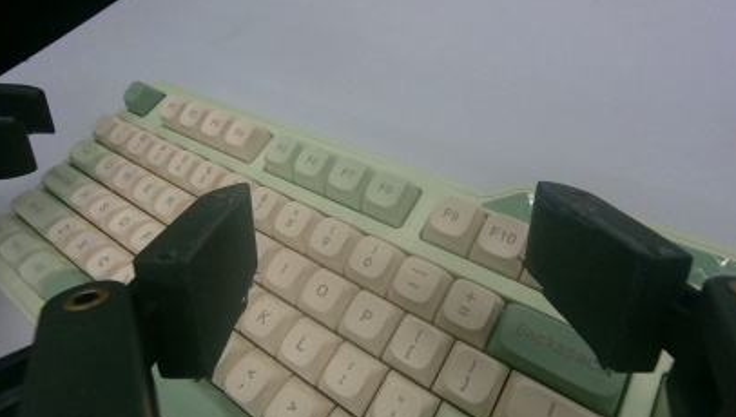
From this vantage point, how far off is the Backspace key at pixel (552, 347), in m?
From where the picture was taken, the Backspace key at pixel (552, 347) is about 0.114 m away.

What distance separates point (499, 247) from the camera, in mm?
Looking through the camera, point (499, 247) is about 133 mm away.

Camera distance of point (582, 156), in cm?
From the lens, point (582, 156) is about 19.4 cm away.

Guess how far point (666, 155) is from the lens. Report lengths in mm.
From the lens, point (666, 155) is about 185 mm away.

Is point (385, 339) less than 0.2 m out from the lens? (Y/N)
Y

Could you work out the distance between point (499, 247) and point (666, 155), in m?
The distance from point (499, 247) to point (666, 155) is 0.116 m.

